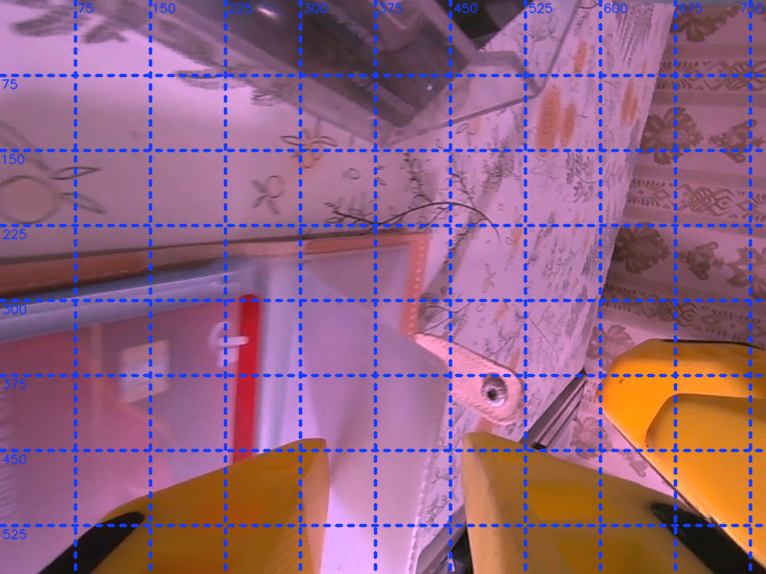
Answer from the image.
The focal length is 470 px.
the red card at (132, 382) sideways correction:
left by 4.8 cm
